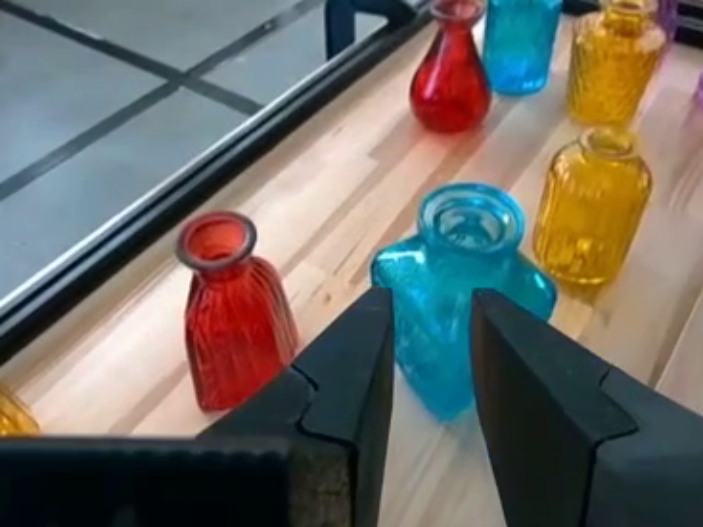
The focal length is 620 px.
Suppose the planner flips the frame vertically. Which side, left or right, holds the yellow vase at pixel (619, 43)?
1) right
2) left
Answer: 1) right
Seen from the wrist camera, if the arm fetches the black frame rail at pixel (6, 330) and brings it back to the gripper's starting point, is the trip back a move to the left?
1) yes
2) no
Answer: 2) no
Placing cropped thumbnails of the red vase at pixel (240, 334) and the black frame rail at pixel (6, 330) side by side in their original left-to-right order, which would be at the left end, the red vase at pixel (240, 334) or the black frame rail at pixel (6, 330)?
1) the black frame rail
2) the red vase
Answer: 1) the black frame rail
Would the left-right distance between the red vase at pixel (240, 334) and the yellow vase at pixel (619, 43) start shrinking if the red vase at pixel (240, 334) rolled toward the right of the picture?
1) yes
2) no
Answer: 1) yes
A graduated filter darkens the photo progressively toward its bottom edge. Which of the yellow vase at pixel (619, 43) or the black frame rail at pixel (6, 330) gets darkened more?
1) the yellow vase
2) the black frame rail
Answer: 2) the black frame rail
